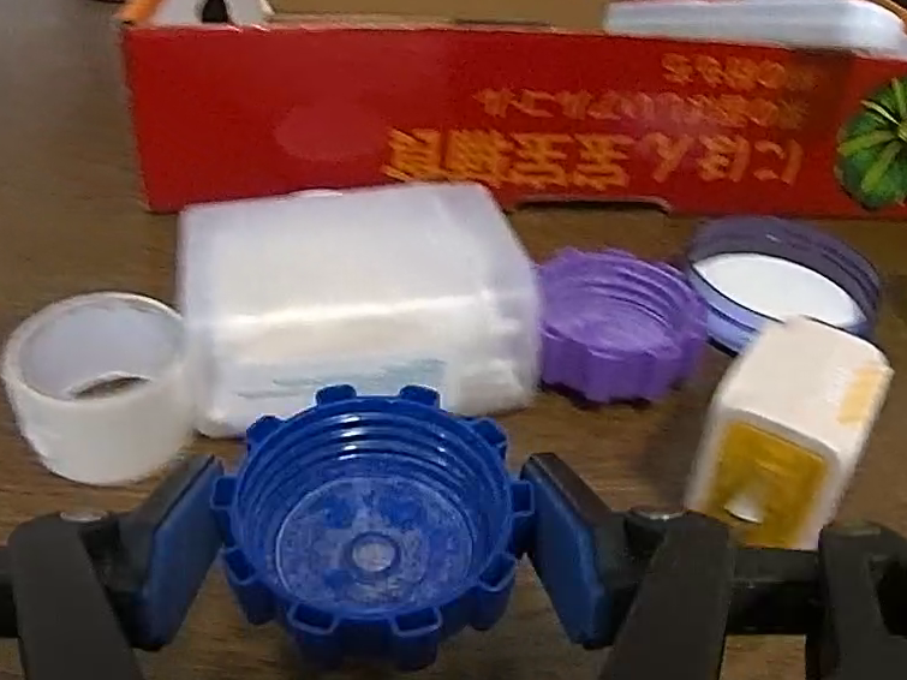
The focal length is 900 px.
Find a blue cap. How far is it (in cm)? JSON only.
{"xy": [377, 523], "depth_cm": 14.5}
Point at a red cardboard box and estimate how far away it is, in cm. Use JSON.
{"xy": [297, 51], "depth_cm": 27.9}
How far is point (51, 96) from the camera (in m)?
0.416
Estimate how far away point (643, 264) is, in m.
0.250
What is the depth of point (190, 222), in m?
0.227
